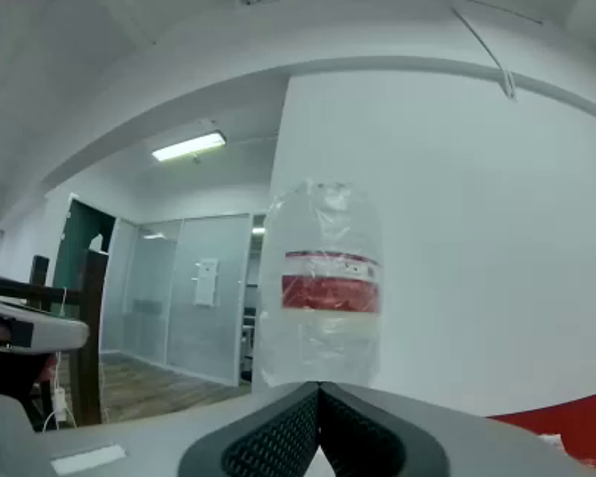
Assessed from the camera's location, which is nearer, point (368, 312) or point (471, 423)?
point (471, 423)

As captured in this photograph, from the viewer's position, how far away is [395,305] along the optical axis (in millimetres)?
551

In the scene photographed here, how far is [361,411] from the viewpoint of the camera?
0.217 feet

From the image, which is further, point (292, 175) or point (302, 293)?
point (292, 175)

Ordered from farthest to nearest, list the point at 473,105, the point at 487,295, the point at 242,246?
the point at 242,246 → the point at 473,105 → the point at 487,295

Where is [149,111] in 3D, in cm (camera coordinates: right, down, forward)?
(-90.5, -79.0, 117.0)

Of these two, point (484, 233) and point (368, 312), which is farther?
point (484, 233)

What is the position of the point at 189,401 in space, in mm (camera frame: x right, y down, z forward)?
(-1120, 1550, 1744)

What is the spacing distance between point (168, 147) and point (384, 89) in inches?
104.82

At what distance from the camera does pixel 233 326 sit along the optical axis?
259.2 cm

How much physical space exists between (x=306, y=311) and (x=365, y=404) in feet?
0.894

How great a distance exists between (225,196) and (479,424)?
334.1 cm

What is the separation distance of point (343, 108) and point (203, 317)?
283.0 centimetres

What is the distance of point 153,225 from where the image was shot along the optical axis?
135.11 inches

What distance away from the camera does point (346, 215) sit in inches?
15.82

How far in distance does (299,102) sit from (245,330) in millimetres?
2742

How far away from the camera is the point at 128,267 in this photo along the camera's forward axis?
11.073 feet

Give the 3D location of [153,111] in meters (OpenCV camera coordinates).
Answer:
(-0.875, -0.786, 1.175)

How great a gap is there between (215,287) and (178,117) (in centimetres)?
212.2

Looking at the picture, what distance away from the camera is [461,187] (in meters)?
0.598

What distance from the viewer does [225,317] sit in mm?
2649

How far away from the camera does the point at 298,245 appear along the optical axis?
39.3 cm

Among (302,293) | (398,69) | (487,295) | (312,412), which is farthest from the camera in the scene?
(398,69)
